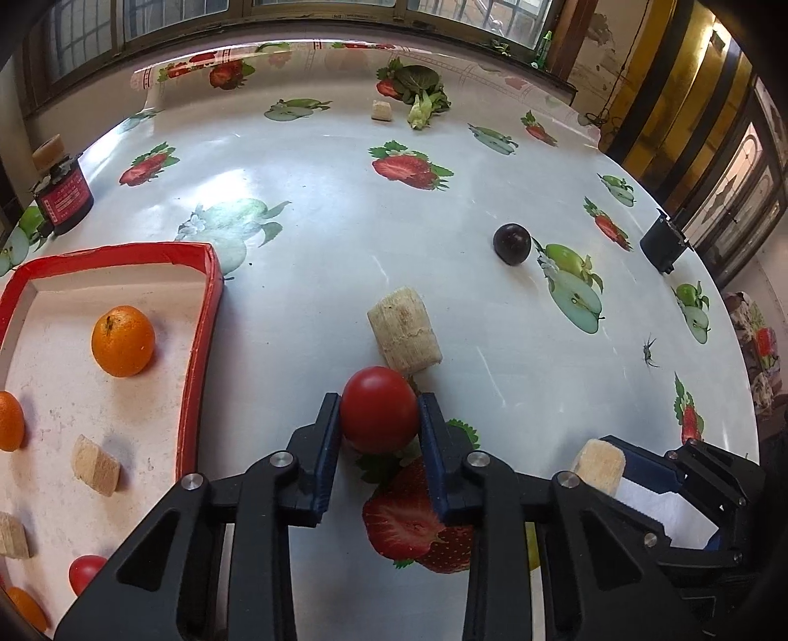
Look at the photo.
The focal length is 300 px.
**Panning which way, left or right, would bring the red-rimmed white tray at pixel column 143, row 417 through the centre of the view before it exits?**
left

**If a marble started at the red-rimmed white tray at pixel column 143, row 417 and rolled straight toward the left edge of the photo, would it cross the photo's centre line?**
no

